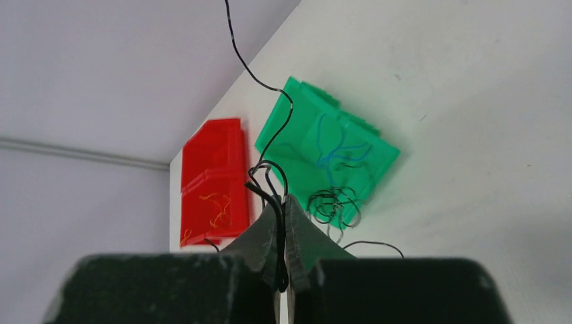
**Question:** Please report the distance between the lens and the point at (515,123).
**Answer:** Around 26.4 cm.

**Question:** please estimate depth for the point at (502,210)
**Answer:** About 26.0 cm.

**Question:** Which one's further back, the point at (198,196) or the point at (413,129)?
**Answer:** The point at (198,196) is further away.

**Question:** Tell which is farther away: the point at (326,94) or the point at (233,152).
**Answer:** The point at (233,152) sits farther back.

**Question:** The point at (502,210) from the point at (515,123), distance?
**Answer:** The distance is about 8.0 cm.

